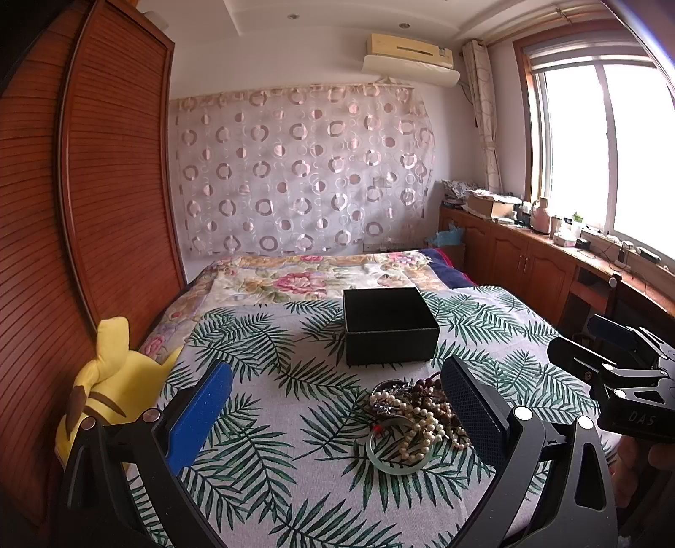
Operator: Is it point (376, 159) or point (280, 467) that's farther from the camera?
Robot: point (376, 159)
Operator: Tell me the distance from the camera to point (422, 203). Give it in m. Leave out the unit.
Robot: 2.19
Operator: How far is point (352, 243) from me, looking through this camera? Give it in m. Leave out the unit.
Robot: 2.29
Operator: Tell me the distance from the camera to point (540, 232). Give it in m. Leave out the unit.
Robot: 1.34
